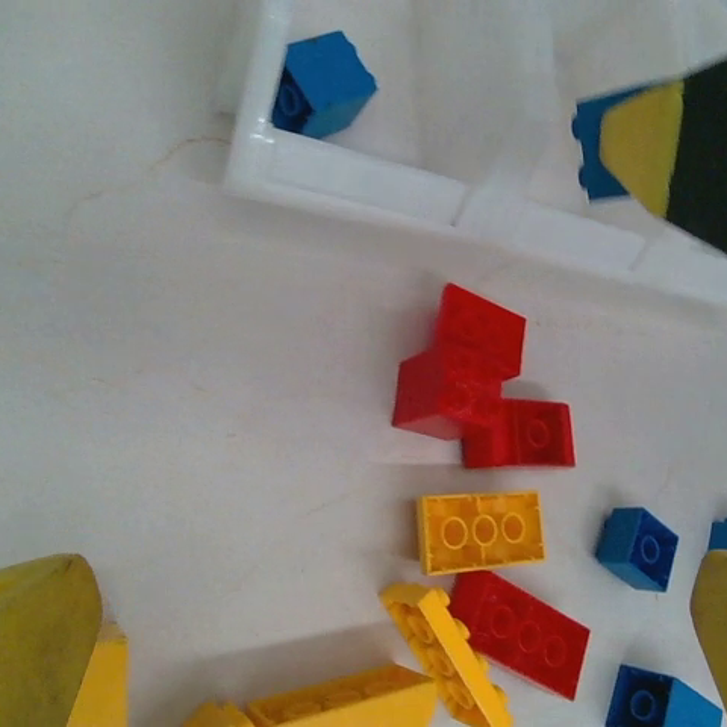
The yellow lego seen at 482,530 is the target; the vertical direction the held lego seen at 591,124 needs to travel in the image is down.
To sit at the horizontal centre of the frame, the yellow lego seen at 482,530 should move left.
